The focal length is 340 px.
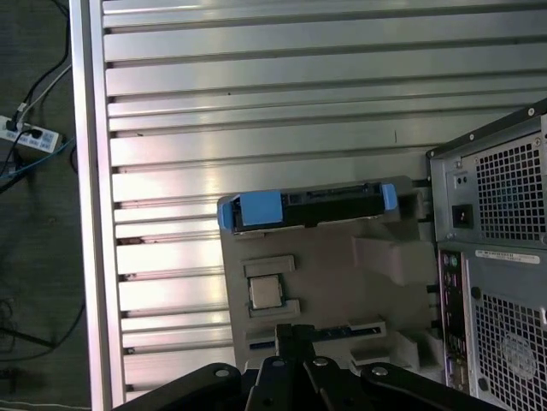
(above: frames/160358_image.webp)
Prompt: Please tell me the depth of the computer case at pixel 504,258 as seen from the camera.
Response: 10.4 in.

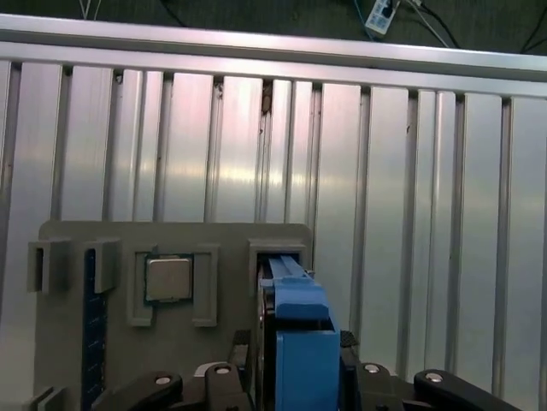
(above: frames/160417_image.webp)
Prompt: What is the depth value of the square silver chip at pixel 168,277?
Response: 9.7 in.

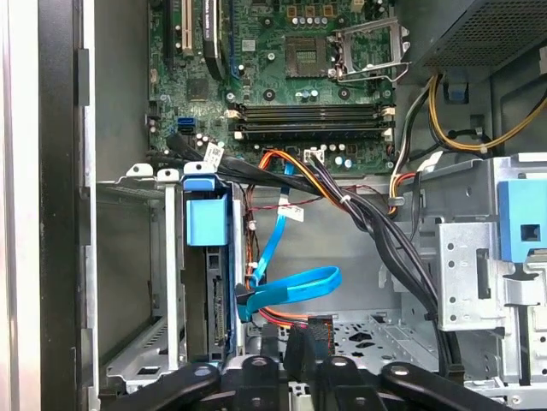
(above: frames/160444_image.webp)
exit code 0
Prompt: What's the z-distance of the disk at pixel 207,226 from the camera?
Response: 7.6 in.

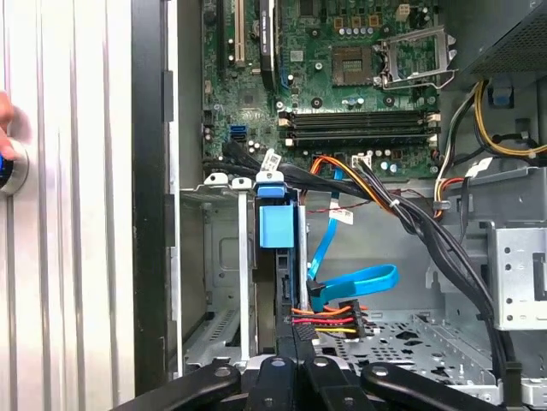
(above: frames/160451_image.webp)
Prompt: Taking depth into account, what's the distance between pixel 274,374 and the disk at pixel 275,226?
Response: 4.4 in.

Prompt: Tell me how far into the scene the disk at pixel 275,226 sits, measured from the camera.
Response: 8.3 in.

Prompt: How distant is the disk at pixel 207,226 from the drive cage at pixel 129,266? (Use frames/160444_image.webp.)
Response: 5.1 in.

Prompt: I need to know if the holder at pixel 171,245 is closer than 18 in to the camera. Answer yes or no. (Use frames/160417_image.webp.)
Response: Yes.

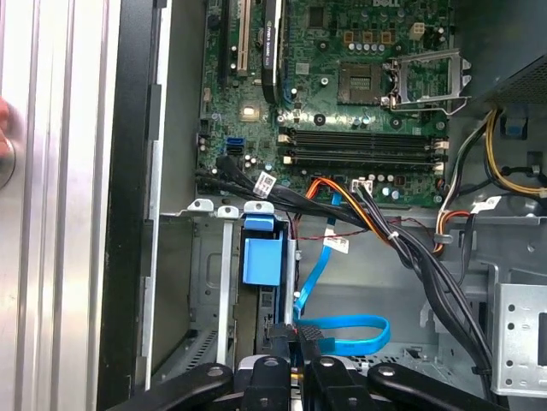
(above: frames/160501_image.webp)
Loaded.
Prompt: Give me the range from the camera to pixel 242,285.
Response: 7.9 in.

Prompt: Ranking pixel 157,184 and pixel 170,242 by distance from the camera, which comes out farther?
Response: Pixel 170,242.

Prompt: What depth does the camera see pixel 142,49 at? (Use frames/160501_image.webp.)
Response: 7.3 in.

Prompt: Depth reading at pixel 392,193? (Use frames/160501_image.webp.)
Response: 12.7 in.

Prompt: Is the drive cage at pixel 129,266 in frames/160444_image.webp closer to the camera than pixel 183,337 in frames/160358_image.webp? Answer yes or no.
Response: Yes.

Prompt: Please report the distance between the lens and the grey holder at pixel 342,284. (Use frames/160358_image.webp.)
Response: 14.5 in.

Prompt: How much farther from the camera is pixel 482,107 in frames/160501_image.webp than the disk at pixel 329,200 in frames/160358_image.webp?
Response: 3.4 in.

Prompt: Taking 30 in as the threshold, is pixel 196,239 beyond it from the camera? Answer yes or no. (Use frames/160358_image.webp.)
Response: No.

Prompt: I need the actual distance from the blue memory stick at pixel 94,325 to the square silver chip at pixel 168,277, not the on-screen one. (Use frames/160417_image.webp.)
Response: 2.4 in.

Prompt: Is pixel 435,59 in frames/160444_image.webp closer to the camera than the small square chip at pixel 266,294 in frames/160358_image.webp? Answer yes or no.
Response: Yes.

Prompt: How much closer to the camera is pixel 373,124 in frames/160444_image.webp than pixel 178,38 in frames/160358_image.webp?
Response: 2.1 in.

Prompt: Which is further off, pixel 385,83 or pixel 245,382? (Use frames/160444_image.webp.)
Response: Pixel 385,83.

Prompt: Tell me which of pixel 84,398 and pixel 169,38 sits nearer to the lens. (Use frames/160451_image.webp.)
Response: Pixel 169,38.

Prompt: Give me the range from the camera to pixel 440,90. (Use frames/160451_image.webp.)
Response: 14.1 in.

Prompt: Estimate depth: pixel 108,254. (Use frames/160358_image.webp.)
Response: 14.6 in.

